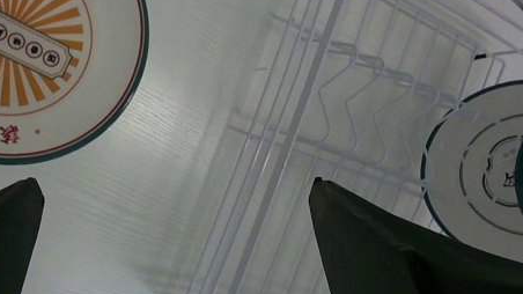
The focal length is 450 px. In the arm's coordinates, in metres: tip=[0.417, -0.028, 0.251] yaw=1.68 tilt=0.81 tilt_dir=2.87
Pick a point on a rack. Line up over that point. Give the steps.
Rack: at (399, 27)
Where the gripper would land: (83, 122)
Offset right in the image ≈ 0.323 m
Offset up in the image ≈ 0.081 m
Image right, in the arm's axes = (cos(yaw), sin(yaw)) = (cos(1.68), sin(1.68)) = (-0.109, 0.994)
Image up, in the arm's axes = (-sin(yaw), cos(yaw)) = (-0.994, -0.109)
Move = offset right * image right + offset up * image up = 0.323 * (-0.109, 0.994) + 0.081 * (-0.994, -0.109) = (-0.116, 0.312) m
Goal = tip + move = (0.417, -0.028) + (-0.116, 0.312) = (0.301, 0.284) m
Length of the move = sqrt((-0.116)^2 + 0.312^2) = 0.333 m
Lined up to begin with (within 0.02 m)? 0.333 >= 0.02, so no
